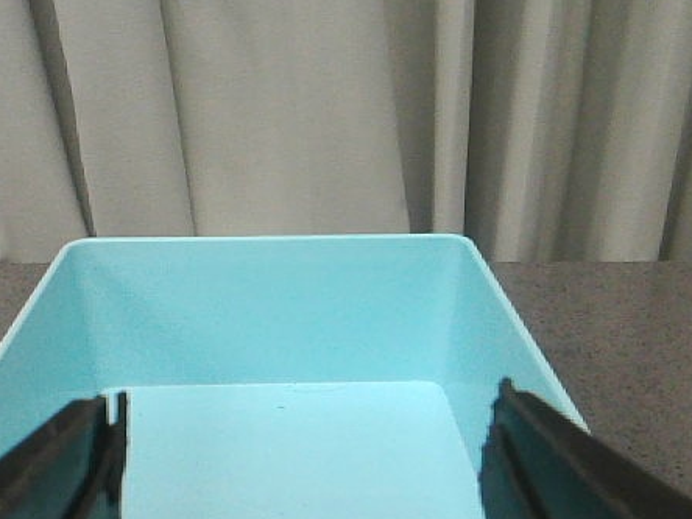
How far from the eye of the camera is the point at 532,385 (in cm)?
33.3

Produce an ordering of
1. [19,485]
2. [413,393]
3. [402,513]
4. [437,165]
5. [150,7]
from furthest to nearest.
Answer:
[437,165] > [150,7] > [413,393] > [402,513] > [19,485]

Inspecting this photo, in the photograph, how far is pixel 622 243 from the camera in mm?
686

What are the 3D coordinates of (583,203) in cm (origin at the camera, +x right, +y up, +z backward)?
(21.2, 5.0, -70.2)

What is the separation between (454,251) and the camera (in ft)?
1.50

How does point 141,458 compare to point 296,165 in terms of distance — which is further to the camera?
point 296,165

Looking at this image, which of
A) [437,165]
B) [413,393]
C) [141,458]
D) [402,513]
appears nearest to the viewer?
[402,513]

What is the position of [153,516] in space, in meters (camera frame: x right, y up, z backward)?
(-0.097, -0.129, -0.379)

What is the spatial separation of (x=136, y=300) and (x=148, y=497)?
12.2 cm

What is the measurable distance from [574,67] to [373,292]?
0.31 m

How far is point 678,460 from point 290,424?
21.6 cm

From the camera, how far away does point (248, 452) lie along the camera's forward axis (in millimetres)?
425

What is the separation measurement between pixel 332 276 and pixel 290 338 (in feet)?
0.16

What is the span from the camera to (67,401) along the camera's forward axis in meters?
0.41

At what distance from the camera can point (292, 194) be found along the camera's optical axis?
2.110 ft

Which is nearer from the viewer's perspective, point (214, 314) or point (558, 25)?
point (214, 314)

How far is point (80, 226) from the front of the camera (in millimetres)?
637

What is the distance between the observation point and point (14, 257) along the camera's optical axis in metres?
0.65

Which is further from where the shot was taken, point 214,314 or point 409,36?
point 409,36

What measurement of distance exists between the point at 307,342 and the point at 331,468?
0.09 meters

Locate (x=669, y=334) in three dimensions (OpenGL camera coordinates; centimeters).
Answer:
(23.0, -5.3, -56.4)

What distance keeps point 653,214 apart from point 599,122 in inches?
3.63

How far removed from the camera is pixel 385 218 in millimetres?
656
